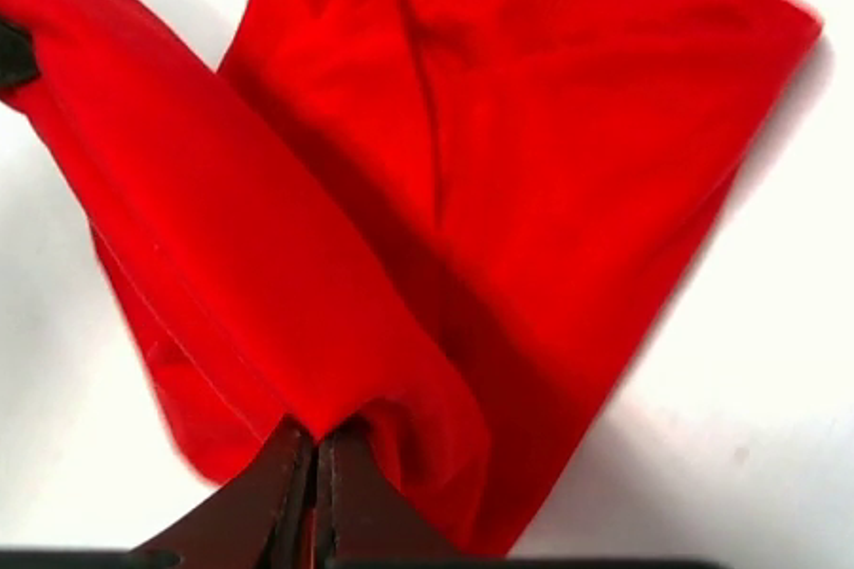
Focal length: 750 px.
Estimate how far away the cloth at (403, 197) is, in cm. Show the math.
Physical size ≈ 22.5 cm
Opposite edges: (3, 88), (684, 274)
Apparent size = √((684 − 3)² + (274 − 88)²) = 706 px
Depth = focal length × physical size ÷ apparent size = 750 × 22.5 ÷ 706 = 23.9 cm
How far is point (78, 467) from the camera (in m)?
0.408
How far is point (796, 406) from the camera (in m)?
0.198
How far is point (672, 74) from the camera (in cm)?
21.7
